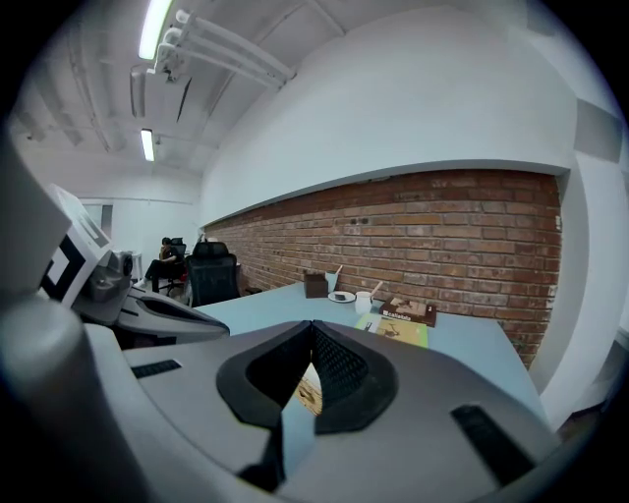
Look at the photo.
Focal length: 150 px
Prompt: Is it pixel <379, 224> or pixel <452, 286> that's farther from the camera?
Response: pixel <379, 224>

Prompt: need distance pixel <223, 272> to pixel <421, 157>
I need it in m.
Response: 1.74 meters

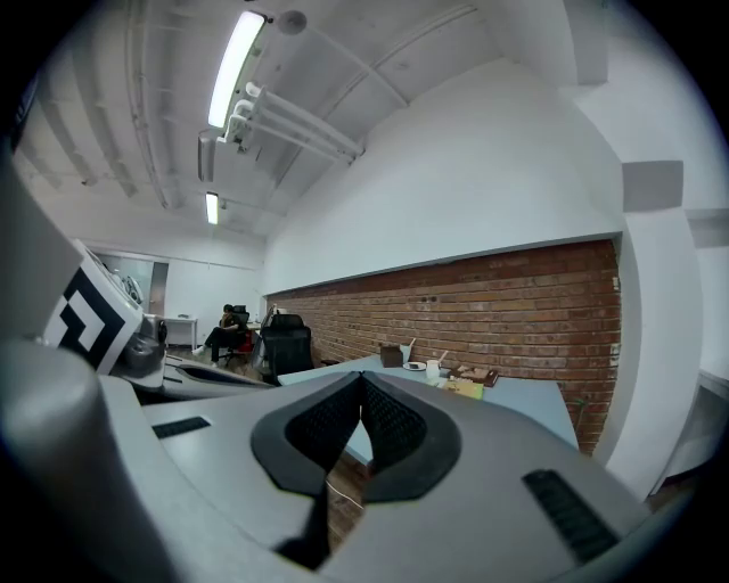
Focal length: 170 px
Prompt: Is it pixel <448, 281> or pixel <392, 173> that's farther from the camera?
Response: pixel <392, 173>

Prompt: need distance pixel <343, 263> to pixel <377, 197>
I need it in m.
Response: 0.68 meters

